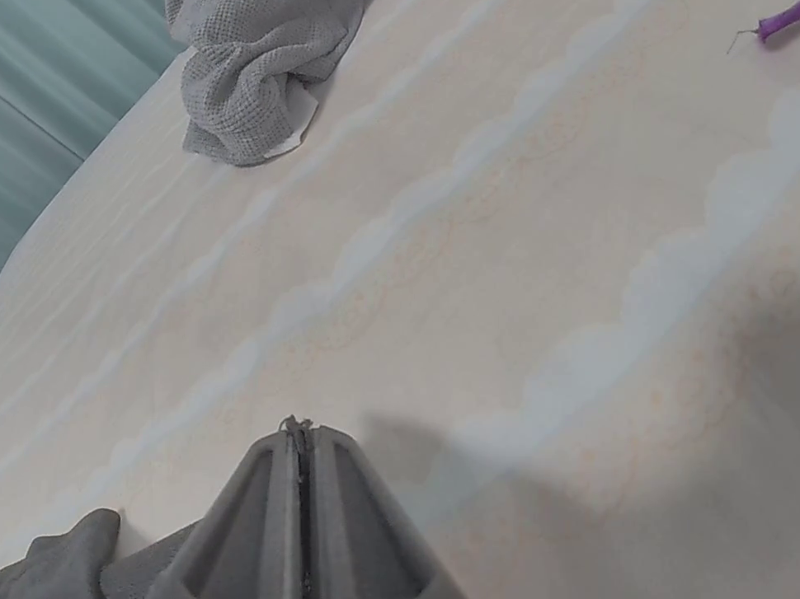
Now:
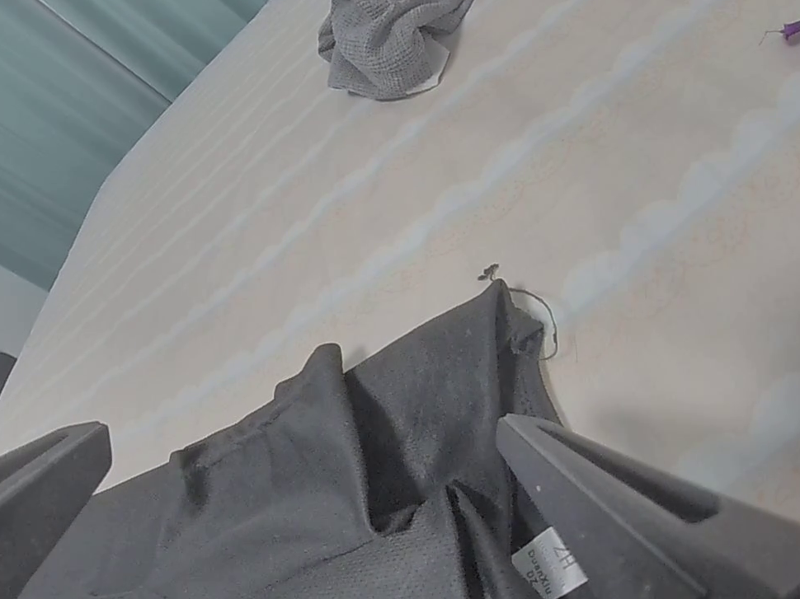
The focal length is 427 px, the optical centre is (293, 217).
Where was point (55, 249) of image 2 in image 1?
out of view
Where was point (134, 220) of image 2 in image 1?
[22, 298]
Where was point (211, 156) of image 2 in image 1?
[92, 228]
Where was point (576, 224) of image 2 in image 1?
[456, 361]
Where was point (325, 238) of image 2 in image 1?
[158, 348]
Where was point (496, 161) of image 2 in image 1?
[351, 250]
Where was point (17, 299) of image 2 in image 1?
out of view
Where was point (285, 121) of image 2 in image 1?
[155, 190]
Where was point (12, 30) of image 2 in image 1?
out of view
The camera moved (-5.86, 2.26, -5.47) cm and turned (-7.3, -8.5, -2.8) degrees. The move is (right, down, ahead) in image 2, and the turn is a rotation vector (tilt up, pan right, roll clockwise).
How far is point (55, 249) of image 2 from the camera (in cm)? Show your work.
Same point in image 1: out of view, so can't triangulate
Depth by eye ~ 217.4 cm
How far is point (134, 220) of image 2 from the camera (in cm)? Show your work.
Same point in image 1: (22, 298)
Lens distortion: too large to triangulate
Depth by eye ~ 72.2 cm
